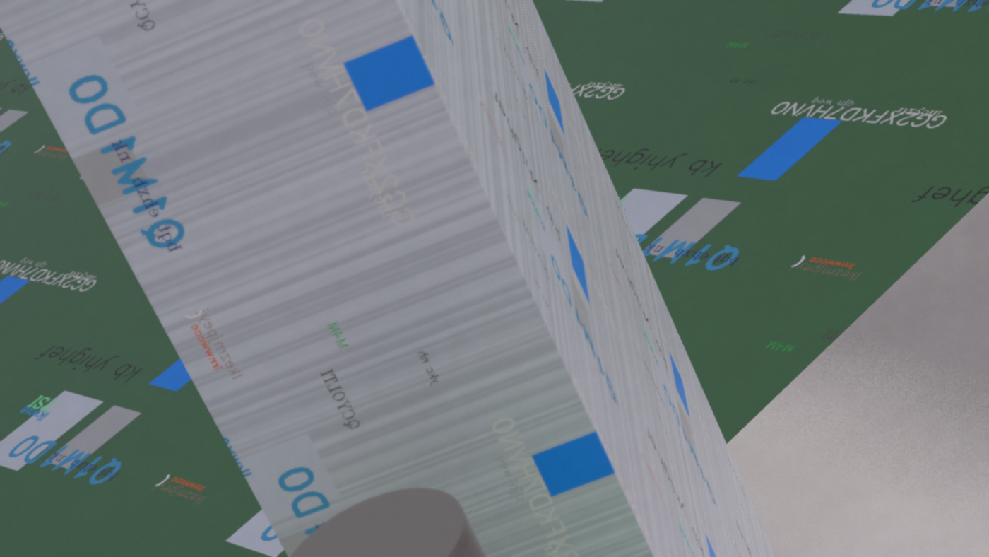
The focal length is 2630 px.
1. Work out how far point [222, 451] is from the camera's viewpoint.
218.0 centimetres
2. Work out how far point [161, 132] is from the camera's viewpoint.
40.6 centimetres
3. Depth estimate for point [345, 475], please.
43.6 centimetres
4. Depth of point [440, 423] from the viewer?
43.2 centimetres
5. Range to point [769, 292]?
204.3 centimetres
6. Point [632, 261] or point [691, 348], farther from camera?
point [691, 348]
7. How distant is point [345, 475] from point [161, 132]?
6.8 centimetres
